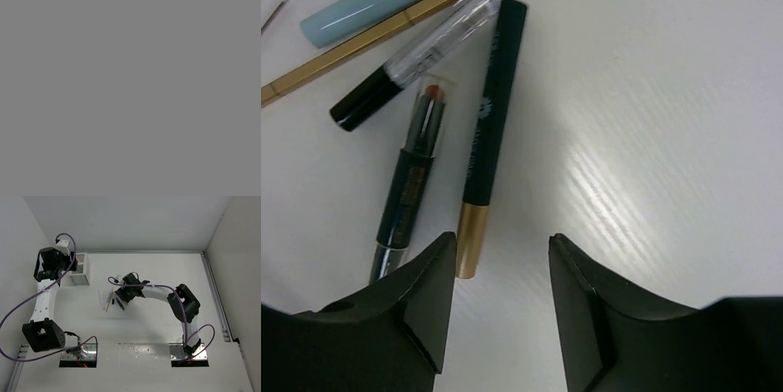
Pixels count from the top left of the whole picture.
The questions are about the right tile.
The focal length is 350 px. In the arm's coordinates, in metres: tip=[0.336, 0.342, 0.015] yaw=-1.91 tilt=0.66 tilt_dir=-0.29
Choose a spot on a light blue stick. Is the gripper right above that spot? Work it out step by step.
Light blue stick: pixel (370, 9)
Spot straight below the gripper: (504, 219)
Error right in the image ≈ -0.059 m
Error up in the image ≈ 0.099 m
Image right, in the arm's axes = (cos(yaw), sin(yaw)) = (cos(-1.91), sin(-1.91)) = (-0.333, -0.943)
Image up, in the arm's axes = (-sin(yaw), cos(yaw)) = (0.943, -0.333)
Move = error right * image right + error up * image up = -0.059 * (-0.333, -0.943) + 0.099 * (0.943, -0.333) = (0.113, 0.023) m
Target = tip + move = (0.336, 0.342) + (0.113, 0.023) = (0.449, 0.365) m
Length of the move = sqrt(0.113^2 + 0.023^2) = 0.115 m
Lined up (within 0.02 m)? 0.115 >= 0.02, so no
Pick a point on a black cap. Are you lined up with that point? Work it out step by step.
Black cap: pixel (367, 98)
Spot straight below the gripper: (504, 219)
Error right in the image ≈ -0.064 m
Error up in the image ≈ 0.060 m
Image right, in the arm's axes = (cos(yaw), sin(yaw)) = (cos(-1.91), sin(-1.91)) = (-0.333, -0.943)
Image up, in the arm's axes = (-sin(yaw), cos(yaw)) = (0.943, -0.333)
Move = error right * image right + error up * image up = -0.064 * (-0.333, -0.943) + 0.060 * (0.943, -0.333) = (0.078, 0.040) m
Target = tip + move = (0.336, 0.342) + (0.078, 0.040) = (0.414, 0.382) m
Length of the move = sqrt(0.078^2 + 0.040^2) = 0.088 m
Lined up (within 0.02 m)? 0.088 >= 0.02, so no
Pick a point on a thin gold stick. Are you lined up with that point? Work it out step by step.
Thin gold stick: pixel (353, 47)
Spot straight below the gripper: (504, 219)
Error right in the image ≈ -0.071 m
Error up in the image ≈ 0.083 m
Image right, in the arm's axes = (cos(yaw), sin(yaw)) = (cos(-1.91), sin(-1.91)) = (-0.333, -0.943)
Image up, in the arm's axes = (-sin(yaw), cos(yaw)) = (0.943, -0.333)
Move = error right * image right + error up * image up = -0.071 * (-0.333, -0.943) + 0.083 * (0.943, -0.333) = (0.102, 0.039) m
Target = tip + move = (0.336, 0.342) + (0.102, 0.039) = (0.438, 0.381) m
Length of the move = sqrt(0.102^2 + 0.039^2) = 0.109 m
Lined up (within 0.02 m)? 0.109 >= 0.02, so no
